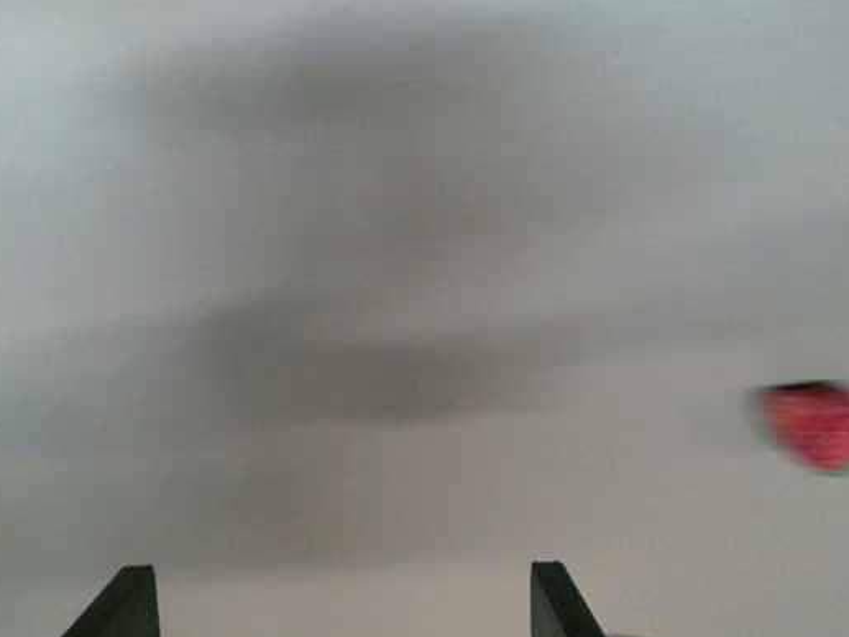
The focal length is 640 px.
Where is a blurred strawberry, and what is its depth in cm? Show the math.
Position in the image: (825, 424)
Endpoints: (821, 381), (821, 470)
Size in pixels = 470 − 381 = 89 px
True size ≈ 3.3 cm
Depth = focal length × true size ÷ size in pixels = 640 × 3.3 ÷ 89 = 23.7 cm
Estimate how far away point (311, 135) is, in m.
0.224
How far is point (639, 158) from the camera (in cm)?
21.0
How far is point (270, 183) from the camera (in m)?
0.234
